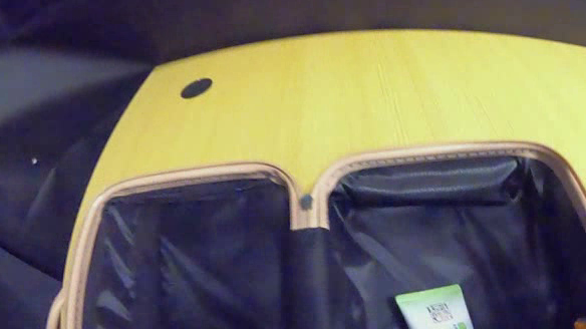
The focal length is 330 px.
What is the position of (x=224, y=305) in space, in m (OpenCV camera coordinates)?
(-0.067, 0.132, 0.251)

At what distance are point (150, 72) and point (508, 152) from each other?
2.200ft

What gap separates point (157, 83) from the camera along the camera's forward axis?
0.578 m

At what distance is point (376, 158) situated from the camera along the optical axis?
251 mm

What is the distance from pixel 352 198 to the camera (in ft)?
0.876

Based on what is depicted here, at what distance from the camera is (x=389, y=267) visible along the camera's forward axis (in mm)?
243

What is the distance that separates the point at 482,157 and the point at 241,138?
284mm

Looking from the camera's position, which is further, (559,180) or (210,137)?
(210,137)

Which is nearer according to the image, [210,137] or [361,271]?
[361,271]

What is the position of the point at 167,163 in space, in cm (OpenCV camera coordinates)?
(-17.4, -0.7, 41.8)

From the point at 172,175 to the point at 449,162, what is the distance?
256 mm

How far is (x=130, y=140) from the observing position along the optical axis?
48.1 cm

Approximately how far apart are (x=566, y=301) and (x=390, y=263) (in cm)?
16.4

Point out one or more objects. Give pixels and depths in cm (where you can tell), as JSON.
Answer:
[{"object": "suitcase", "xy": [194, 185], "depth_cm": 30.7}, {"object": "wooden table", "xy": [403, 88]}]

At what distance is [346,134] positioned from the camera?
36.9 cm

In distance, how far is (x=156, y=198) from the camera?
0.322m

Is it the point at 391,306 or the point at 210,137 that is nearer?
the point at 391,306

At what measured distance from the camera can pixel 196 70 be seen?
1.841 ft
